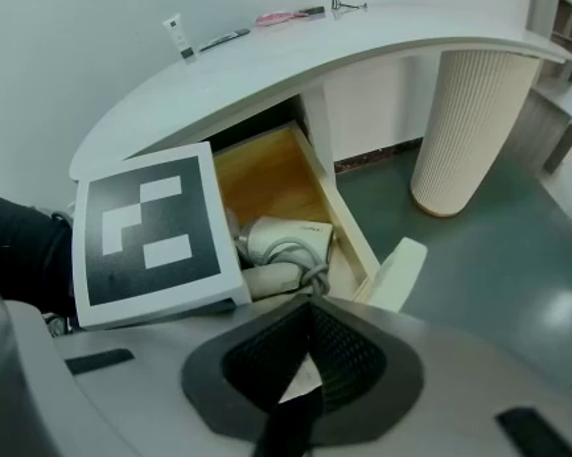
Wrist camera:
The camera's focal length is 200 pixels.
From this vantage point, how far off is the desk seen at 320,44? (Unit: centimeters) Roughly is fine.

17 centimeters

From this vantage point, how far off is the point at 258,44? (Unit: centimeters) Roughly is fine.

25 centimeters

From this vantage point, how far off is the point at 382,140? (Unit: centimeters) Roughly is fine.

85 centimeters

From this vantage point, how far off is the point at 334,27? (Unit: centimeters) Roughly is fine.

22 centimeters

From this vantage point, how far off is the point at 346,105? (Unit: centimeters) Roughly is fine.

69 centimeters

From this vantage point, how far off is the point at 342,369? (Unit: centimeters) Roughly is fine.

8 centimeters

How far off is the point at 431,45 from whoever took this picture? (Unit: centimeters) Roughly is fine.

13 centimeters

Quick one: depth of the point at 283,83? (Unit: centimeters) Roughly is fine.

13 centimeters

